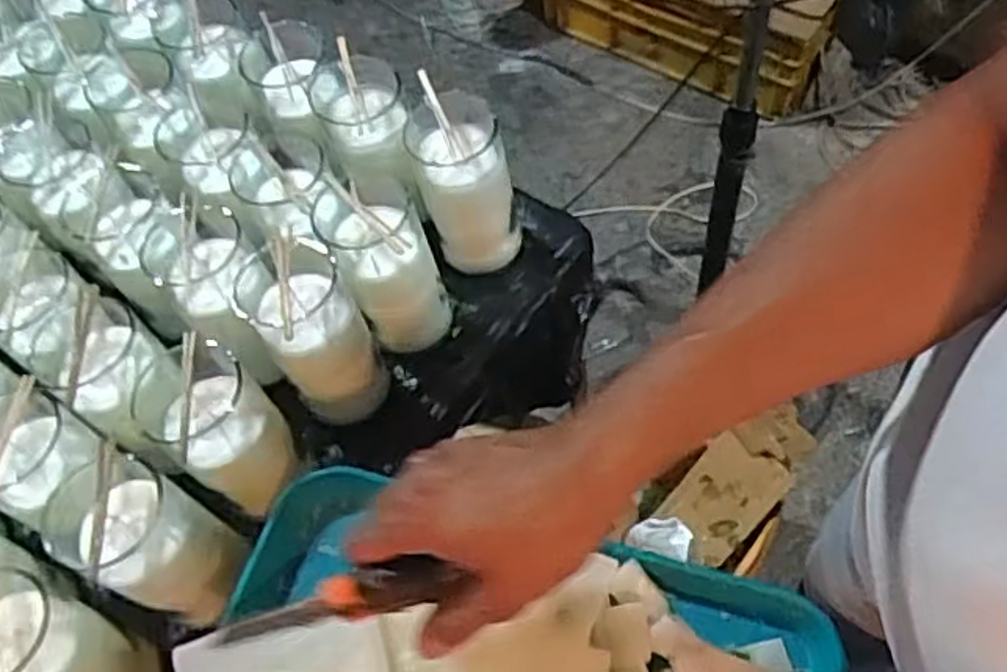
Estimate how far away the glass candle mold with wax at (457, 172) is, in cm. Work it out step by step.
Edges: (423, 69), (472, 275)
Real size ≈ 16.5 cm
Size in pixels = √((472 - 423)² + (275 - 69)²) = 212 px
Focal length ≈ 890 px
Depth = focal length · real size / size in pixels = 890 · 16.5 / 212 = 69.3 cm
